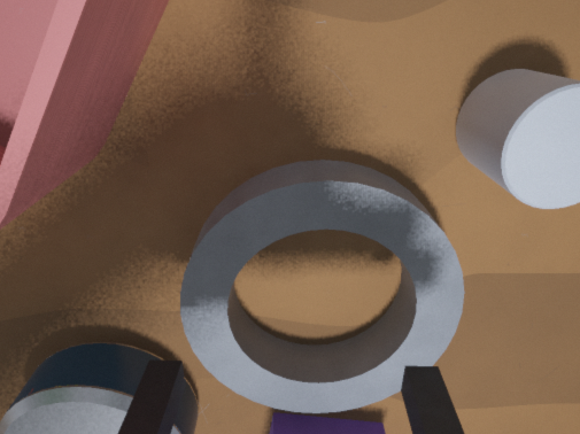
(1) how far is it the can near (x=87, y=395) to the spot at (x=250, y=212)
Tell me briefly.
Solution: 0.105 metres or so.
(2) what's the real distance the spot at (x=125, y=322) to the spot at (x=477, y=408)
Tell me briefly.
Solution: roughly 0.189 metres
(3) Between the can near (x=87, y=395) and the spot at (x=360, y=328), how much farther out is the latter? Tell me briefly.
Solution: Roughly 0.030 metres farther from the camera.
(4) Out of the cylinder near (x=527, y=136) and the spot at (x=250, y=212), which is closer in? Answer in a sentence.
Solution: I'd say the cylinder near (x=527, y=136).
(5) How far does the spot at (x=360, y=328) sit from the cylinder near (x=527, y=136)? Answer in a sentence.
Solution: It comes to 0.117 metres.
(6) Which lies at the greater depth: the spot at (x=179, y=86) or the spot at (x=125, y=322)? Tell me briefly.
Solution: The spot at (x=125, y=322), by depth.
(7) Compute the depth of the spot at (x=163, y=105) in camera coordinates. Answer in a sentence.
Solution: The camera is 0.158 metres from the spot at (x=163, y=105).
